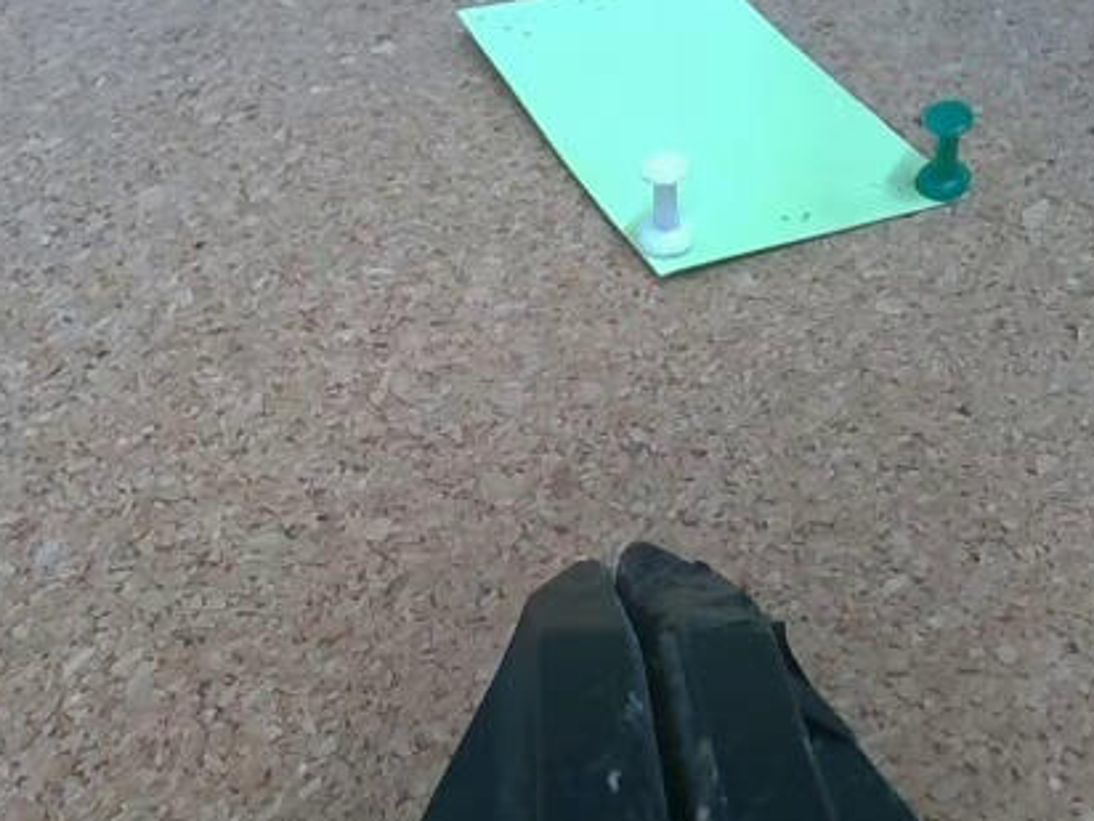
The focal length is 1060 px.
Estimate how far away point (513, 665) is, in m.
0.081
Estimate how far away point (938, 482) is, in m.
0.119
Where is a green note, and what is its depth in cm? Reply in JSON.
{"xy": [627, 73], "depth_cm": 17.8}
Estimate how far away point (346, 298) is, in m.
0.140
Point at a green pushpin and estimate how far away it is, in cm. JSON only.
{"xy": [946, 179], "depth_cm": 15.2}
